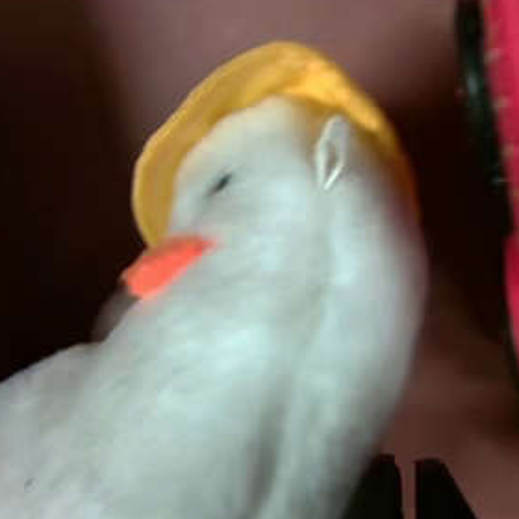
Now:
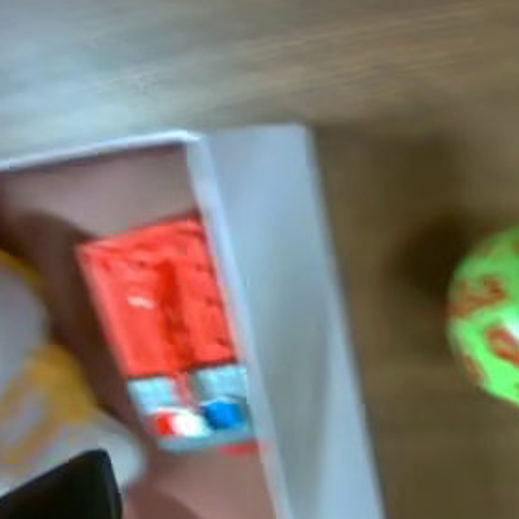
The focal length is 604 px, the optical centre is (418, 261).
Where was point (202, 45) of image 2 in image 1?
out of view
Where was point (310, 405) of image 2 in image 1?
out of view
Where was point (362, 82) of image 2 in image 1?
out of view
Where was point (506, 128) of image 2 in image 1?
out of view
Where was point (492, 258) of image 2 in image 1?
out of view
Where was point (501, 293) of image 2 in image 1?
out of view
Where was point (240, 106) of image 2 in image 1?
out of view
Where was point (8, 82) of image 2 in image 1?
out of view
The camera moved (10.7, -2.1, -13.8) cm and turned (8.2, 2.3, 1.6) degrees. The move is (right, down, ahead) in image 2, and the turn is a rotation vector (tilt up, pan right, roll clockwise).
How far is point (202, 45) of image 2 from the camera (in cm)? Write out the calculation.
In image 1: out of view, so can't triangulate
Depth ≈ 23.3 cm
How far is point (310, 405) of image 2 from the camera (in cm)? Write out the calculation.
In image 1: out of view, so can't triangulate
Depth ≈ 20.2 cm
